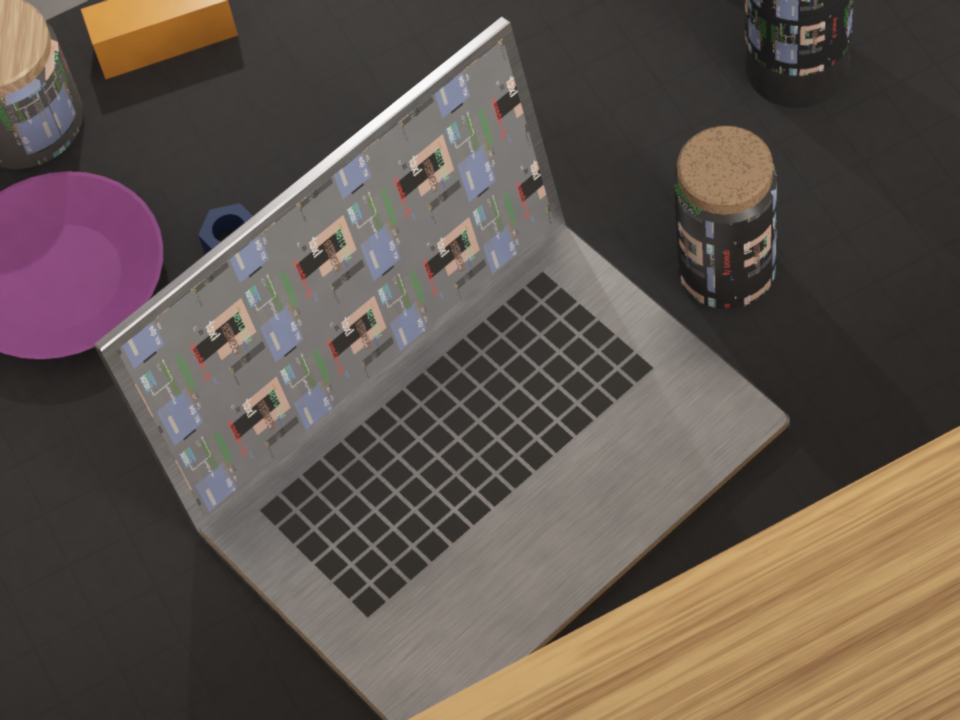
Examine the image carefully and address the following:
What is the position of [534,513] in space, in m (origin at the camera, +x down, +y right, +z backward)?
(0.102, 0.036, -1.718)

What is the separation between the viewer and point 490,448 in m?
1.744

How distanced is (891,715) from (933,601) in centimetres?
16.8

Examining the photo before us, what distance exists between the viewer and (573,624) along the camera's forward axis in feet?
5.531

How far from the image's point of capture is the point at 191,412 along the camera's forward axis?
1662 mm

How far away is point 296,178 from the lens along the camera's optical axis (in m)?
1.884

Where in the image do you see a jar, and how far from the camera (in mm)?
(726, 217), 1692 mm

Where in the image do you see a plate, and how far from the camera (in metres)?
[72,262], 1.861 metres

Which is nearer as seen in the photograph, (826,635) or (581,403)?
(826,635)

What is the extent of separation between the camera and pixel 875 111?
6.120ft

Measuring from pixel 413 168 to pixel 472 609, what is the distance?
0.956 ft

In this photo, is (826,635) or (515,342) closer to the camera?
(826,635)

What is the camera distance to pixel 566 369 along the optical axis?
1769 mm

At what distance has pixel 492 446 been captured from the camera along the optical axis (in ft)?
5.725

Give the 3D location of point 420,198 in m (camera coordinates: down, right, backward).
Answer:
(-0.107, -0.039, -1.702)

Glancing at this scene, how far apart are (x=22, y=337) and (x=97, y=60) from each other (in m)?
0.250

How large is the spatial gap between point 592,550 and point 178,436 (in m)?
0.282

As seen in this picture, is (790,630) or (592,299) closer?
(790,630)

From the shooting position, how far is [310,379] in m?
1.728
